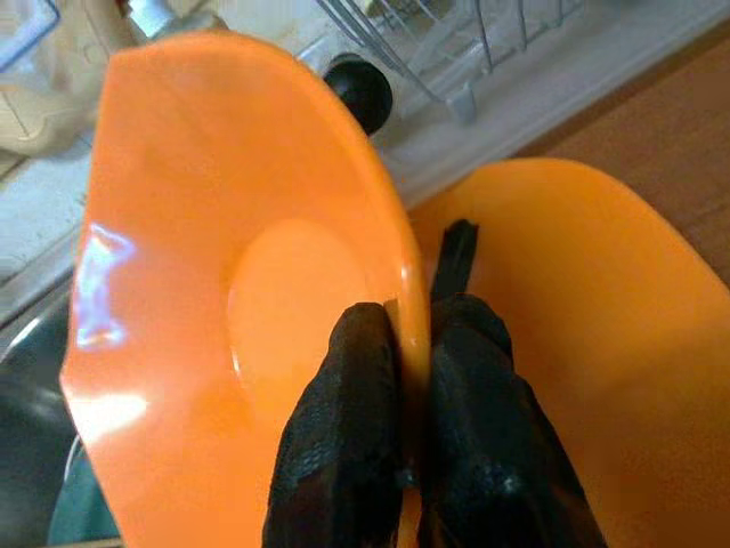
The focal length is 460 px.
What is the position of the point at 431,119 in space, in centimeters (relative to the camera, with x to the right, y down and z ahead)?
(3.9, -8.8, 26.8)

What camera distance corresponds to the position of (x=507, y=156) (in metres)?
0.227

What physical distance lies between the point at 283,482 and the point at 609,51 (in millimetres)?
261

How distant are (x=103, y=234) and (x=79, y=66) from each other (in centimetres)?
34.4

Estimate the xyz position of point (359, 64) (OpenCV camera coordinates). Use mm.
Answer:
(-3, -120, 267)

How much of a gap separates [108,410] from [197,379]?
44 mm

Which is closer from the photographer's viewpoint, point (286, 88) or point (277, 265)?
point (286, 88)

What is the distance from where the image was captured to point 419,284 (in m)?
0.073

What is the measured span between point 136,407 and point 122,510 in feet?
0.136

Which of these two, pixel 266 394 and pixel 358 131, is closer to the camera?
pixel 358 131

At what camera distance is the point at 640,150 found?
0.642ft

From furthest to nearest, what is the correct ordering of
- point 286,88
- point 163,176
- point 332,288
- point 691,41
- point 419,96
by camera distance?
point 419,96 > point 691,41 > point 163,176 > point 332,288 > point 286,88

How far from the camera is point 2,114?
1.514ft

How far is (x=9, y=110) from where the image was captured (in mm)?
459

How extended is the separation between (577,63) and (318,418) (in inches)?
9.73

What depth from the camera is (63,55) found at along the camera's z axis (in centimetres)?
43.3

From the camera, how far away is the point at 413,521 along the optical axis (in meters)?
0.069

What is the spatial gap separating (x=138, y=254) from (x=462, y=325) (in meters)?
0.170

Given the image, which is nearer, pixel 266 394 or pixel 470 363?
pixel 470 363

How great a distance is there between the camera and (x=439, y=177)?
238 mm

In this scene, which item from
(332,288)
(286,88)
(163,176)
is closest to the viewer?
(286,88)

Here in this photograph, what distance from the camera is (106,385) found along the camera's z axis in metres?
0.209

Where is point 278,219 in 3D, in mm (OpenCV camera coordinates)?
(-31, -18, 164)
